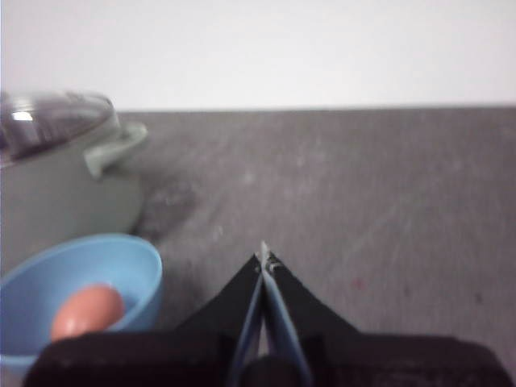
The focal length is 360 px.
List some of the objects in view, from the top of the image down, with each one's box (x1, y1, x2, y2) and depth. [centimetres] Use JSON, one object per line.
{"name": "gray pot", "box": [0, 94, 148, 274], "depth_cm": 29.5}
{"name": "blue bowl", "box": [0, 234, 162, 375], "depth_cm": 27.9}
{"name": "orange egg", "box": [51, 285, 123, 341], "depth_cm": 25.9}

